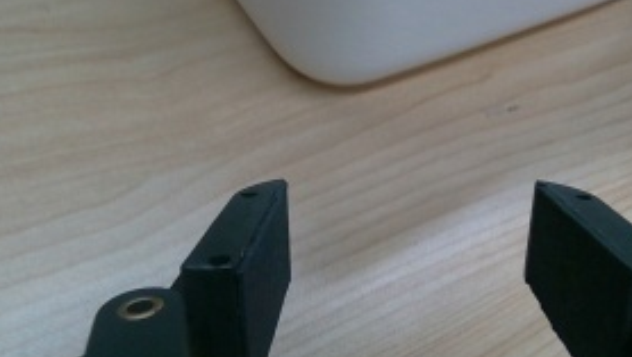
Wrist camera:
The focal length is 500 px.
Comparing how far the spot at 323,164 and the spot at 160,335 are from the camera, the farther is the spot at 323,164.
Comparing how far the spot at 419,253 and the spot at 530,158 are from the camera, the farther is the spot at 530,158.
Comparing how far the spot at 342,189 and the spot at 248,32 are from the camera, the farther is the spot at 248,32.
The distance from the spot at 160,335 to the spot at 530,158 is 17.4 cm.
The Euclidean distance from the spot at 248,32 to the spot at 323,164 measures 7.7 cm.
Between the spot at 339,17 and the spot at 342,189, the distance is 6.1 cm.
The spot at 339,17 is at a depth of 17.3 cm.
